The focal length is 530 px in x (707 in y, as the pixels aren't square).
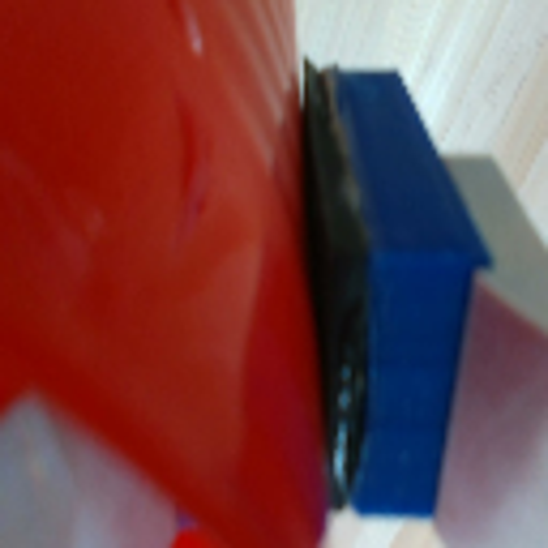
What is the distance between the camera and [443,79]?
366 mm

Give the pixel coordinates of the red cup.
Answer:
(151,259)

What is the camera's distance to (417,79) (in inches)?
14.46

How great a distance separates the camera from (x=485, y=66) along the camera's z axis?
0.361m

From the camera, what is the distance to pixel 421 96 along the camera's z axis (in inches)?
14.69

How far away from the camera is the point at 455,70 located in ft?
1.192

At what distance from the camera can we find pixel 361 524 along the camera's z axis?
591mm

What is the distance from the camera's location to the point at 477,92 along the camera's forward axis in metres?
0.369
